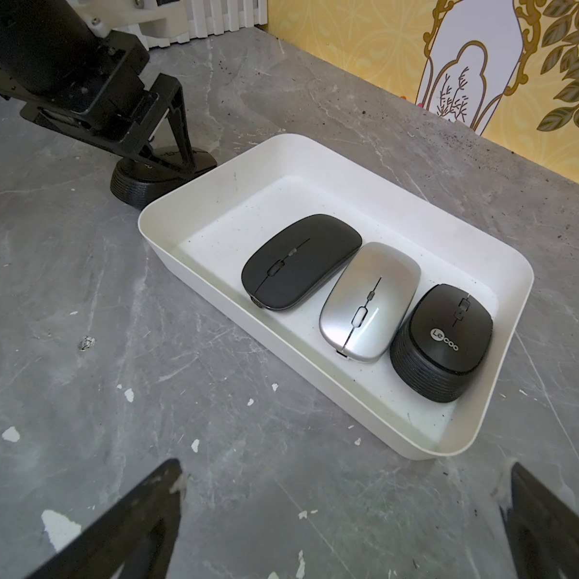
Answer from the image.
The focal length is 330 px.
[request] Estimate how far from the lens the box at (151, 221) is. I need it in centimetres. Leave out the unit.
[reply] 25.8
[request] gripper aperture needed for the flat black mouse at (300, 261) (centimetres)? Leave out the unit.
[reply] 5.8
